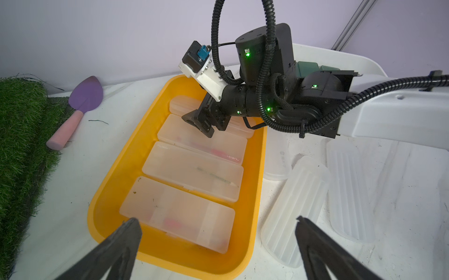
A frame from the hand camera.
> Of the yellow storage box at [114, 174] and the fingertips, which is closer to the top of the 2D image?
The yellow storage box at [114, 174] is nearer the top of the 2D image than the fingertips.
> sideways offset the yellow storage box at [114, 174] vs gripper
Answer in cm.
17.6 centimetres left, approximately.
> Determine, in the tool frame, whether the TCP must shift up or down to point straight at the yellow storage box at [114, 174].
It's down in the gripper's frame.
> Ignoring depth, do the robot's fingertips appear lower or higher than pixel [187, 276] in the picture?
The robot's fingertips are higher in the picture.
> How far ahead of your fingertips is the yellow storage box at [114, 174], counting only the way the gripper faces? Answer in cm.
14.4 centimetres in the pointing direction.
